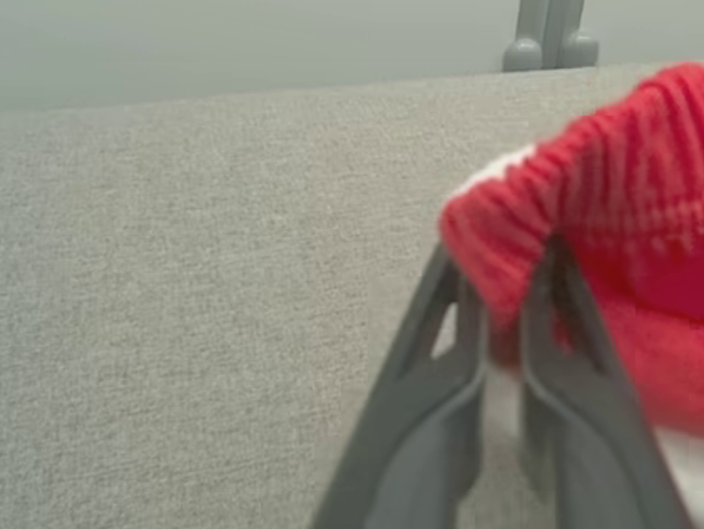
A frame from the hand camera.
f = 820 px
What's the camera depth reading for the spot at pixel [372, 220]?
A) 24 centimeters B) 35 centimeters C) 16 centimeters D) 52 centimeters
B)
Would the spot at pixel [49, 86] be more than 40 centimeters from the camera in this shot?
A) Yes B) No
A)
So is the spot at pixel [388, 190] further from the camera than 60 centimeters, would you say?
A) Yes B) No
B)
Now find how far the spot at pixel [5, 99] is from the spot at pixel [372, 220].
A) 102 centimeters B) 49 centimeters
B)
The spot at pixel [49, 86] and the spot at pixel [169, 328]: distance?
A) 16 centimeters B) 28 centimeters C) 86 centimeters D) 49 centimeters
D)
Range to the spot at pixel [5, 99]?
A) 130 centimeters B) 73 centimeters
B)
